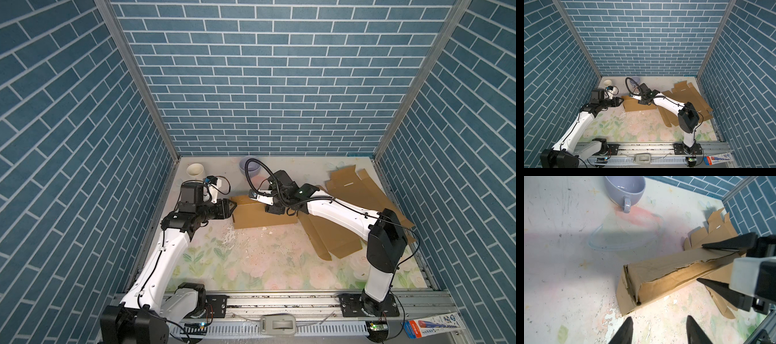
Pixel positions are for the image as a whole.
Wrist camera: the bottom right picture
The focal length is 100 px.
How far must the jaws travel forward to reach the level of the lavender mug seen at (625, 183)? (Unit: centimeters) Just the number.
36.3
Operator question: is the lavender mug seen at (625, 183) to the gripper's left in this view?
yep
